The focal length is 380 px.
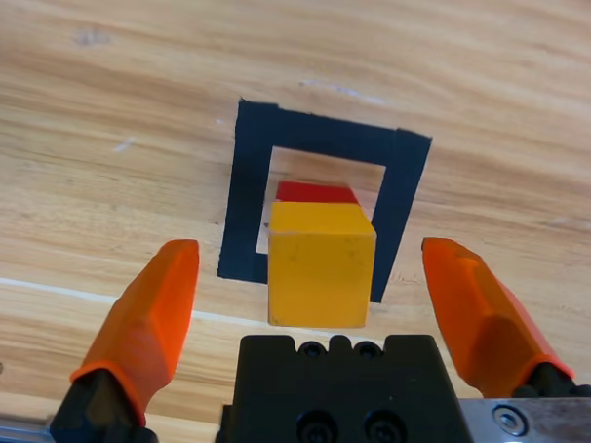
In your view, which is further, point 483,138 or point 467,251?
point 483,138

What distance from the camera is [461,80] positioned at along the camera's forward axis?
193 mm

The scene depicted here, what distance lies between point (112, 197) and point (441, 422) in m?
0.204

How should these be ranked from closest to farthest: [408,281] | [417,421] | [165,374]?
[417,421]
[165,374]
[408,281]

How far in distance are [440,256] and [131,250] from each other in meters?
0.176

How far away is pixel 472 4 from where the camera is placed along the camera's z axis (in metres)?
0.182

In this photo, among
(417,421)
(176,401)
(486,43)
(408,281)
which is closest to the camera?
(417,421)

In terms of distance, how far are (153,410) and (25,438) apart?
0.090 m

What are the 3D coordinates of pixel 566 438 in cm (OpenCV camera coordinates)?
(5.1, 4.1, 7.0)

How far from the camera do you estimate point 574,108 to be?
197 millimetres

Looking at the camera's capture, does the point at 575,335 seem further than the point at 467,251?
Yes

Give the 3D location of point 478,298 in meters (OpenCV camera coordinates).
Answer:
(0.051, 0.021, 0.105)

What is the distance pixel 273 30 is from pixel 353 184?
0.288ft

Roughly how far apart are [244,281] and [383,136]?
116mm

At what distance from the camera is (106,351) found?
85 millimetres

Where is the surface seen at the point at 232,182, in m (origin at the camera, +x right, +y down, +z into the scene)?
(-0.035, -0.021, 0.212)

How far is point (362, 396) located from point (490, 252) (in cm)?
18.6

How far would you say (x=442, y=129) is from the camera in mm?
201

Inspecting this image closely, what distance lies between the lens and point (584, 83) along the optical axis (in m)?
0.193

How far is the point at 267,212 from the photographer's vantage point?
217 mm

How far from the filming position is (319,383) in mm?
71

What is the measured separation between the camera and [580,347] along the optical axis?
9.67 inches

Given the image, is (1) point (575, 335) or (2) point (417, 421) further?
(1) point (575, 335)
